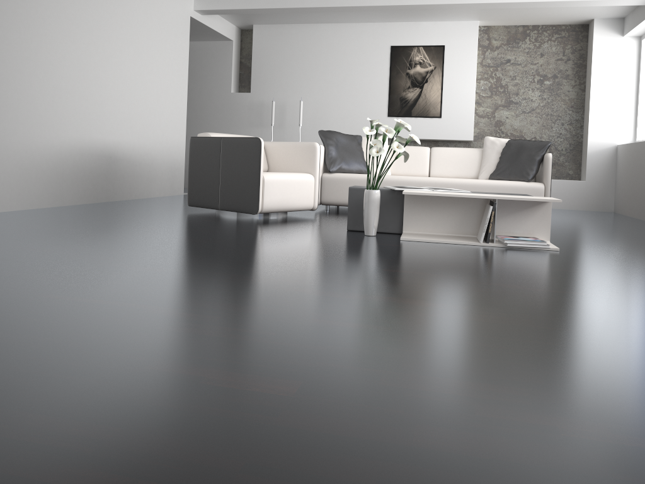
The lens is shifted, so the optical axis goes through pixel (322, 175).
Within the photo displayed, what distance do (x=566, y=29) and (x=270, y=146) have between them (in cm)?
478

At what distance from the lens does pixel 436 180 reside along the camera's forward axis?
5337mm

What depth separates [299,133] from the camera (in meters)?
8.16

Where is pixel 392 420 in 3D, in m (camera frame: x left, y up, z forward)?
(-0.13, -0.46, 1.05)

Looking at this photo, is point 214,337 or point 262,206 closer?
point 214,337

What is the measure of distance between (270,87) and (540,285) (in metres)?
6.39

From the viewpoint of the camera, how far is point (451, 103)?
7648mm

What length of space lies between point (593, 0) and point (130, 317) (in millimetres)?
6048

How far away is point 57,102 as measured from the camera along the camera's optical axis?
476 centimetres

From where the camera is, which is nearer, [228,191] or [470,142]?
[228,191]

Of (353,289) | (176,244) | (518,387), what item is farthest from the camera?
(176,244)

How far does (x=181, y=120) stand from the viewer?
6910 millimetres

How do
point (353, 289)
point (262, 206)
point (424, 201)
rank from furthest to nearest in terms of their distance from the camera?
point (262, 206), point (424, 201), point (353, 289)

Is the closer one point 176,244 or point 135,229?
point 176,244

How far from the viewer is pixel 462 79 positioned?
25.0 ft

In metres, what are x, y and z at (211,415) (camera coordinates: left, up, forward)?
(0.21, -0.45, 1.03)

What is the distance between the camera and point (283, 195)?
456 cm

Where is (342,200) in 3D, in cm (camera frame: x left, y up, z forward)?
(-20, -25, 551)

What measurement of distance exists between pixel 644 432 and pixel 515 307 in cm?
91

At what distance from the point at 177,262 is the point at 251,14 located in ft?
19.1

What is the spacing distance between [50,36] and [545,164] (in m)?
4.52

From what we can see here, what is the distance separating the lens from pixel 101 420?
1.00m

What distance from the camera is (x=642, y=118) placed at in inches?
277
